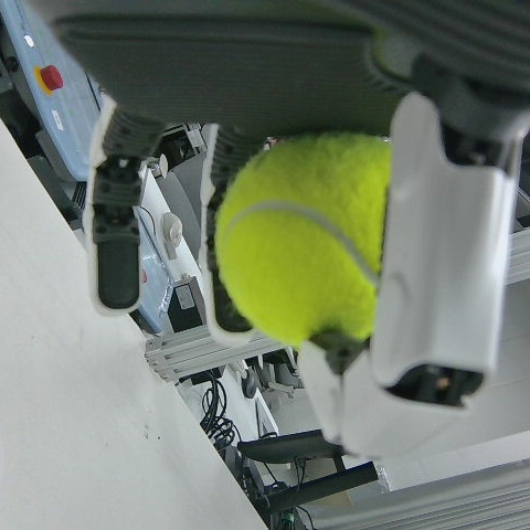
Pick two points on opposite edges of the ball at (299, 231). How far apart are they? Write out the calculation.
Real size ≈ 4.6 cm
Edge pixels: (288, 344), (309, 136)
Size in pixels = √((309 − 288)² + (344 − 136)²) = 209 px
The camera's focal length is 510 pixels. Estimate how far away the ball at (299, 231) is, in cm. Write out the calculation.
Depth = focal length × real size ÷ size in pixels = 510 × 4.6 ÷ 209 = 11.2 cm
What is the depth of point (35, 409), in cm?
43.0
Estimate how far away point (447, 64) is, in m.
0.063
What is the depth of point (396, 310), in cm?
7.5
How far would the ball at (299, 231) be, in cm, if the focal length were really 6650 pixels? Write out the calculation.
Depth = focal length × real size ÷ size in pixels = 6650 × 4.6 ÷ 209 = 146.4 cm
